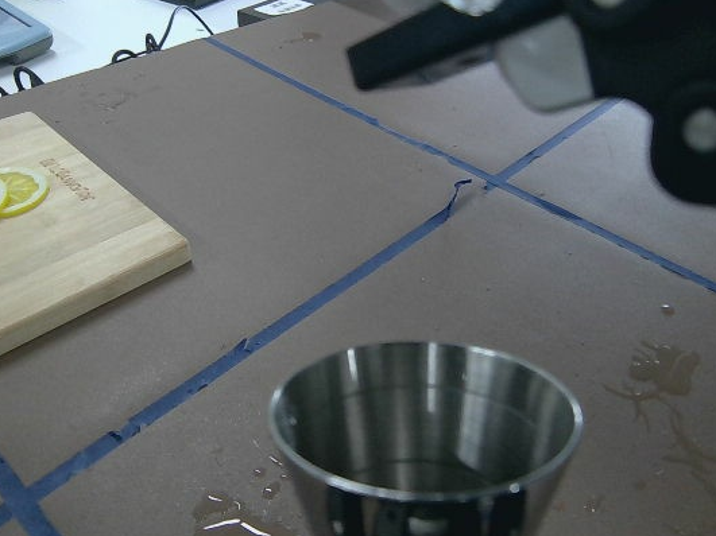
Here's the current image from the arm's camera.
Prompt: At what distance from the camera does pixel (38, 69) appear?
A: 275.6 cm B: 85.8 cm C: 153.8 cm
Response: B

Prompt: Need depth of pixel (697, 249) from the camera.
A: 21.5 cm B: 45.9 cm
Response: B

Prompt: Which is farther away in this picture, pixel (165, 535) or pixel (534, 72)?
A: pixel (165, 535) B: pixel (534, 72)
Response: A

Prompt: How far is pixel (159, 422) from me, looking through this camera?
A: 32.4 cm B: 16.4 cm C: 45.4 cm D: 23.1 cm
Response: A

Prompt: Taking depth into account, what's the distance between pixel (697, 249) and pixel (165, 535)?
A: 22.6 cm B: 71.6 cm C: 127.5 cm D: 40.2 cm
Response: D

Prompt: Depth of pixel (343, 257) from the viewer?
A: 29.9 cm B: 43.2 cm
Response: B

